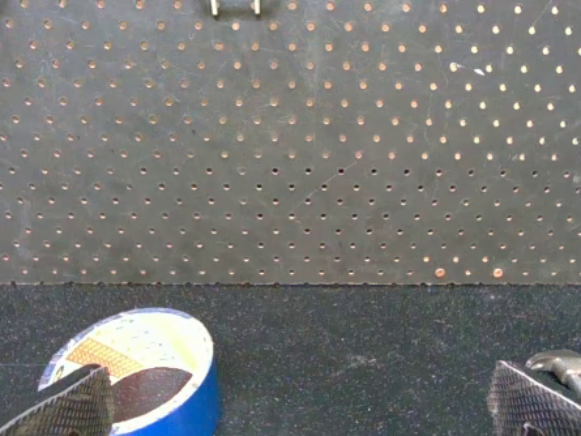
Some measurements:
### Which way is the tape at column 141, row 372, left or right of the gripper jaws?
left

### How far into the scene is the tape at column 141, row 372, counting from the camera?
29.1 cm

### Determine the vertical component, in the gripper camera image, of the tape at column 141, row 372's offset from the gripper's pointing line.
down: 14.5 cm

